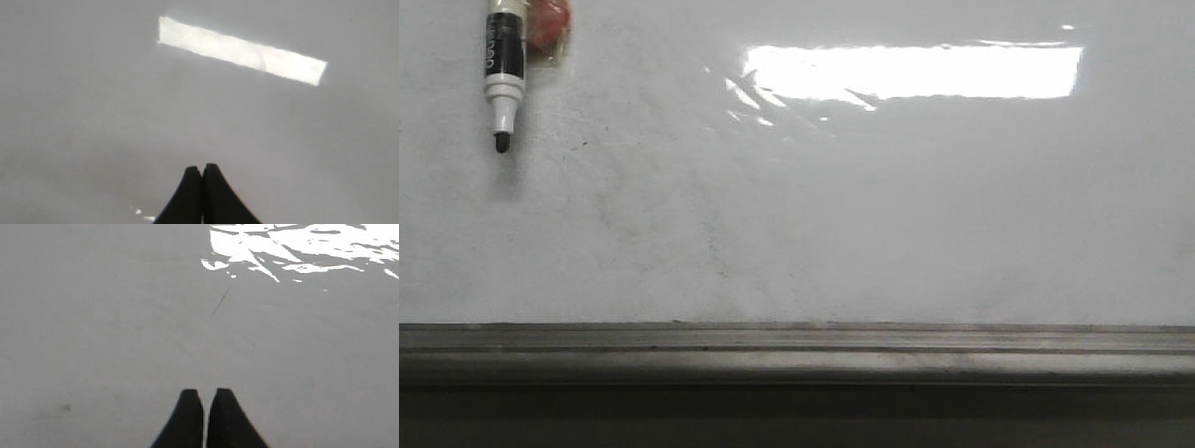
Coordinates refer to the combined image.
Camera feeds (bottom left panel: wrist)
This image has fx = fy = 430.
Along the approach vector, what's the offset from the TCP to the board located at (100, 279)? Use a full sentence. In the pointing direction, the distance still to close between the jaws and the board located at (100, 279) is 10.4cm.
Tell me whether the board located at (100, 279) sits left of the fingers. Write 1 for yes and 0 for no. 1
